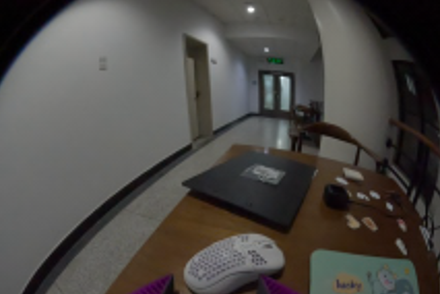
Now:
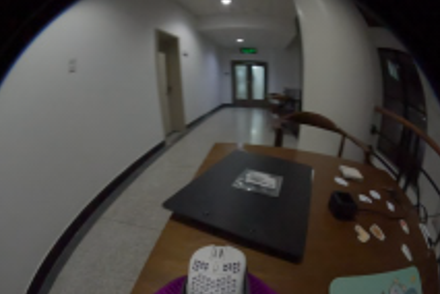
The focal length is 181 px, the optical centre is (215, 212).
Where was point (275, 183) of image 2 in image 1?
[278, 175]
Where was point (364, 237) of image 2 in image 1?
[354, 224]
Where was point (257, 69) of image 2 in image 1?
[284, 80]
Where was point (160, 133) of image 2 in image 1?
[187, 136]
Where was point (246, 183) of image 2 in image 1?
[253, 174]
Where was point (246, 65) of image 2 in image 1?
[274, 75]
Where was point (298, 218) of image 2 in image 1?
[291, 200]
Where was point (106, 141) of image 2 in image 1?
[134, 139]
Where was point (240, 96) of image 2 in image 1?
[267, 106]
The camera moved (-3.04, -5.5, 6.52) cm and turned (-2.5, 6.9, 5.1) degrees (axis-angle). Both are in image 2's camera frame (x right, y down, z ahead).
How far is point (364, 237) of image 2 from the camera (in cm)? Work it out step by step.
Match in image 1: (354, 224)
Lens distortion: too large to triangulate
Estimated depth ~ 23.2 cm
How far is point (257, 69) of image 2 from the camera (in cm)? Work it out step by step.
Match in image 1: (284, 80)
Lens distortion: too large to triangulate
Estimated depth ~ 496.3 cm
